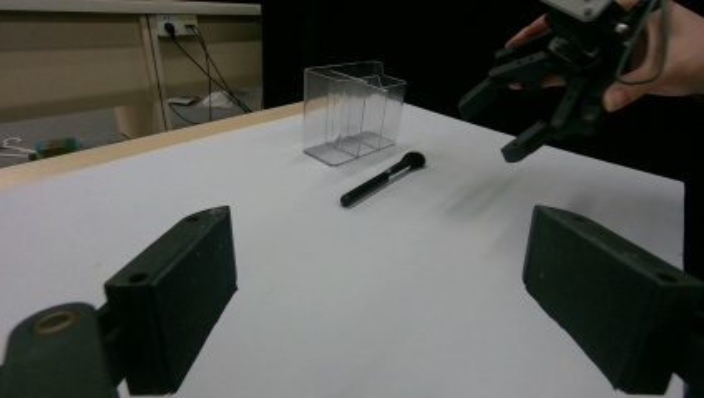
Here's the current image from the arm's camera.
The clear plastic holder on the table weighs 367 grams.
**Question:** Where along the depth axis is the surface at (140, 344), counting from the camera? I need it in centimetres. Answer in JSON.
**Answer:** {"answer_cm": 6.5}

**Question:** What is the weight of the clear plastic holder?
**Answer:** The clear plastic holder weighs 367 grams.

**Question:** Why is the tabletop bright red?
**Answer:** It isn't red; it's white.

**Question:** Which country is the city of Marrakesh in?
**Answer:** Morocco

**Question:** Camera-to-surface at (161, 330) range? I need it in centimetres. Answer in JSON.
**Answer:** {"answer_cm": 6.5}

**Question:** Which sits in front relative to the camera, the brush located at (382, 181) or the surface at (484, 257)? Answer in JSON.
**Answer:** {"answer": "surface at (484, 257)"}

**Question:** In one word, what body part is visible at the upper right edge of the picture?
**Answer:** Hand

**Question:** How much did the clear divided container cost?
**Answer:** I can't tell its price from the photo.

